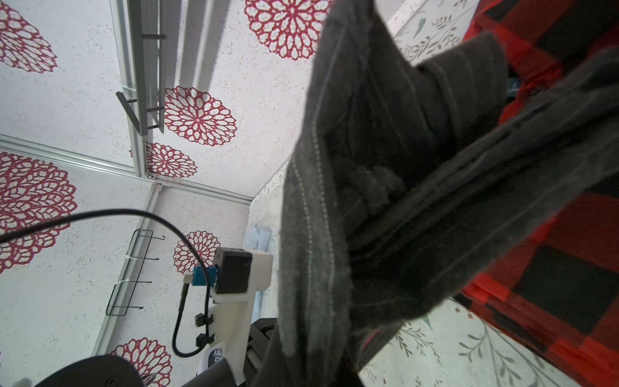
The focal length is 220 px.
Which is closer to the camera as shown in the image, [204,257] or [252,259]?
[252,259]

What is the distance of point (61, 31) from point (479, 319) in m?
0.763

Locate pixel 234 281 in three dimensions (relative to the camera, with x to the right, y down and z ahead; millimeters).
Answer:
(-59, 70, 175)

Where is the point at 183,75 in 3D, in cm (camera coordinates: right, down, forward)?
(-28.2, -24.2, 49.3)

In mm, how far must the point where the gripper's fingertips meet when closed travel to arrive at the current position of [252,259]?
101

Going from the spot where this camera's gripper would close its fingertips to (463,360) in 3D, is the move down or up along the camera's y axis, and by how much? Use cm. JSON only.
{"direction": "down", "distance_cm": 9.5}

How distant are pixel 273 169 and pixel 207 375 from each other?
674 mm

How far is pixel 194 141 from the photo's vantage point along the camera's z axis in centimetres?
68.6

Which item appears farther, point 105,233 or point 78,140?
point 105,233

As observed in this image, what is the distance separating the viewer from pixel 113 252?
0.714 metres

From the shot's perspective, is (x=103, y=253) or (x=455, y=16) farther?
(x=103, y=253)

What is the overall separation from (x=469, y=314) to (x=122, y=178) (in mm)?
1037

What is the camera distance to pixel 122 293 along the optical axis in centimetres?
67.3

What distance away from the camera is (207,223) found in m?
0.906

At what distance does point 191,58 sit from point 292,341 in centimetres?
55.4

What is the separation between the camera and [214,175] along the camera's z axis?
86.0 centimetres

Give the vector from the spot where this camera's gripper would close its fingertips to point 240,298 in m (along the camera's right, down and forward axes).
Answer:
(-0.055, 0.033, 0.083)

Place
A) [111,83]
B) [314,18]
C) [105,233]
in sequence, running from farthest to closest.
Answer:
[105,233] > [111,83] > [314,18]

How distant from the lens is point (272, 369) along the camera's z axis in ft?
0.199

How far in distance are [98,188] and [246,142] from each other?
0.554 meters

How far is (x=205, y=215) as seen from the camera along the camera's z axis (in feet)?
2.995

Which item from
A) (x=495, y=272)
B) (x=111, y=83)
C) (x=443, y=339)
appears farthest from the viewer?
(x=111, y=83)

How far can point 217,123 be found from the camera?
2.041 feet

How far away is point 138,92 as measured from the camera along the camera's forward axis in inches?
14.35

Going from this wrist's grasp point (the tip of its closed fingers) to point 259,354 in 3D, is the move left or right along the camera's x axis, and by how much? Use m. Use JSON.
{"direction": "left", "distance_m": 0.040}

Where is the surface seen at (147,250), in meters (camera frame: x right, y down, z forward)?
(-0.559, 0.200, 0.756)

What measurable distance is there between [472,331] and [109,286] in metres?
0.926
